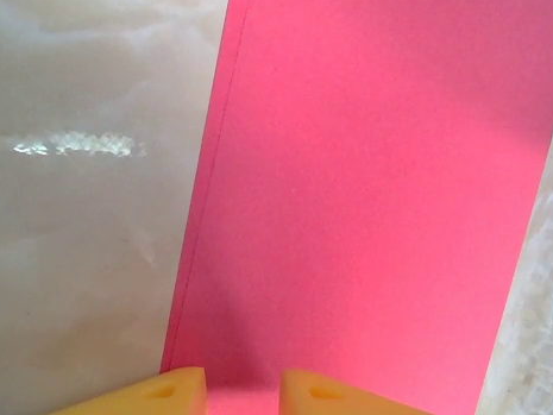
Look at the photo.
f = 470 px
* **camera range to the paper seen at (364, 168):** 4.6 inches
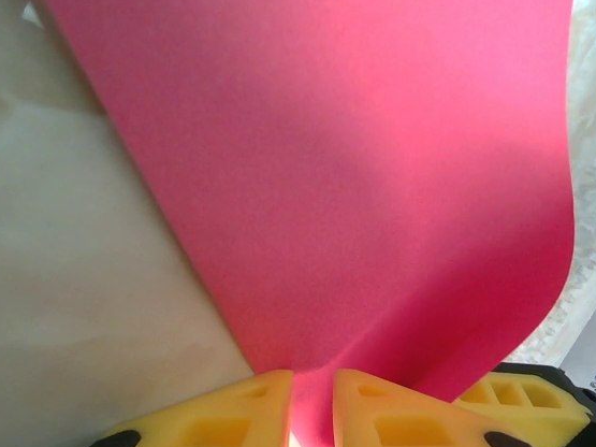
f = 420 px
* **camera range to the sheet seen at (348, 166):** 2.8 inches
